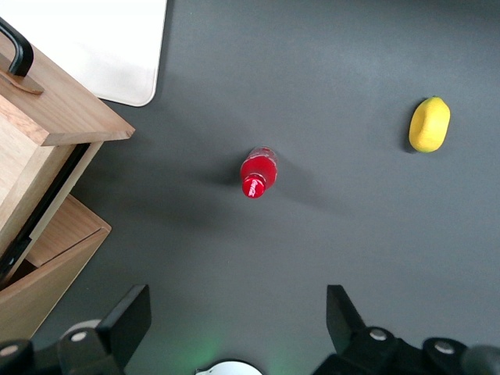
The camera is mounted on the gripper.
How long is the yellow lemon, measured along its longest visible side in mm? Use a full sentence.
End to end, the yellow lemon spans about 87 millimeters.
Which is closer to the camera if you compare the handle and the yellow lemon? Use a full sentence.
For the handle versus the yellow lemon, closer to the camera is the handle.
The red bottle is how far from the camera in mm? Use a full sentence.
From the lens, the red bottle is about 382 millimeters away.
